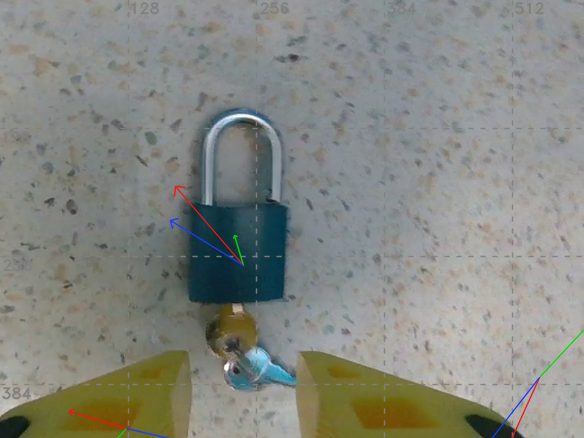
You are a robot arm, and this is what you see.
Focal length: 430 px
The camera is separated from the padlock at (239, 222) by 0.10 m.
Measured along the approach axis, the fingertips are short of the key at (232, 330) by 0.02 m.
